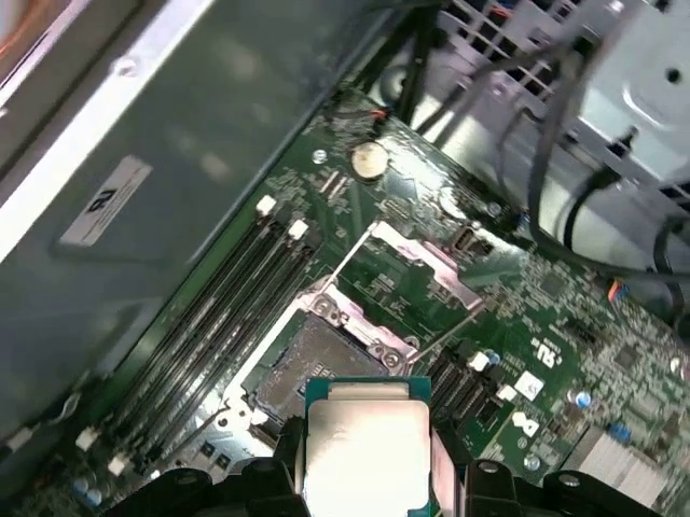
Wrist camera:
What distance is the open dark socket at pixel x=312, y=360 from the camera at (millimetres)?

~229 millimetres

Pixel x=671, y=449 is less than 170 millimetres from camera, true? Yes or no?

No

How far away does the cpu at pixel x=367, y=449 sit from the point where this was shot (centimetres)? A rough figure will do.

~15 centimetres

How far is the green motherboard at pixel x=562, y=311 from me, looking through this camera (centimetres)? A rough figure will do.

~24 centimetres

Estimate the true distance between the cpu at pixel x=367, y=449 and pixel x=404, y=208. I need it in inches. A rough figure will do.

~5 inches

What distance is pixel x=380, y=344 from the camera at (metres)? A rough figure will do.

~0.23 metres

